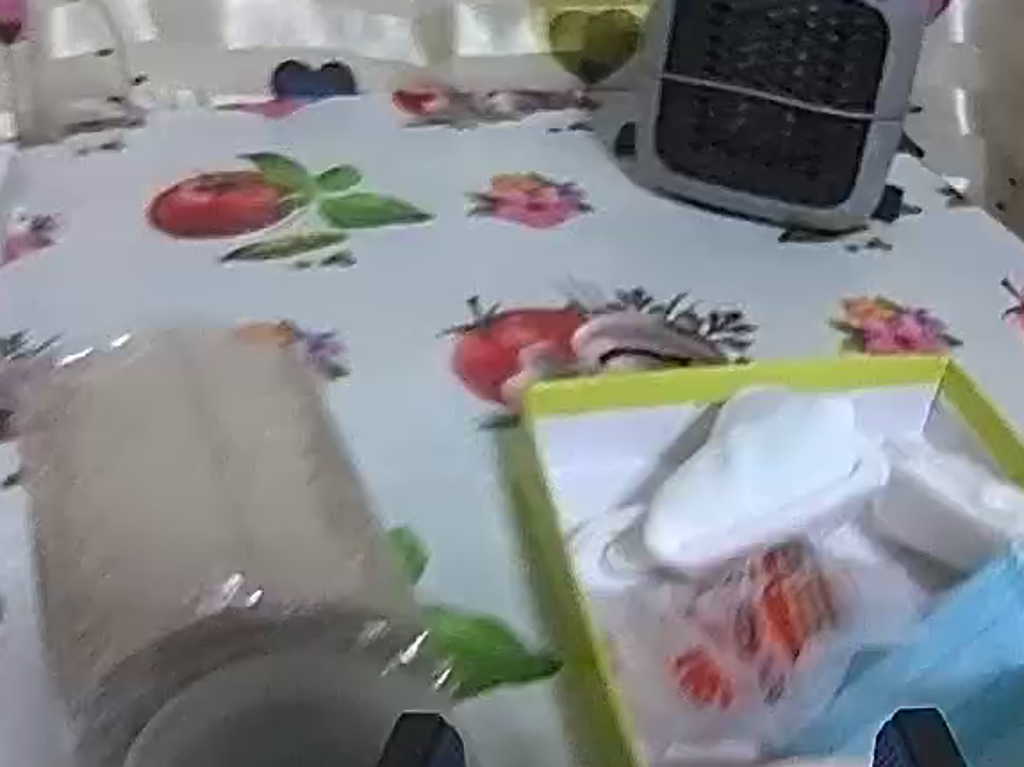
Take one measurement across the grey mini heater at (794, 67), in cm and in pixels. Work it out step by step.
Physical size ≈ 12.1 cm
Endpoints: (654, 0), (903, 120)
Size in pixels = sqrt((903 - 654)^2 + (120 - 0)^2) = 276 px
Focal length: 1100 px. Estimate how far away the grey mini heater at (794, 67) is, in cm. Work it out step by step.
Distance from the camera = focal length * physical size / size in pixels = 1100 * 12.1 / 276 = 48.2 cm
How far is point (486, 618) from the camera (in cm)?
29.8
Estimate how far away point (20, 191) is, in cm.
44.6
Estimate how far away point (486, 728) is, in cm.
27.1
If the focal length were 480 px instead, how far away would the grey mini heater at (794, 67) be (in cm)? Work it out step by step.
Distance from the camera = focal length * physical size / size in pixels = 480 * 12.1 / 276 = 21.0 cm
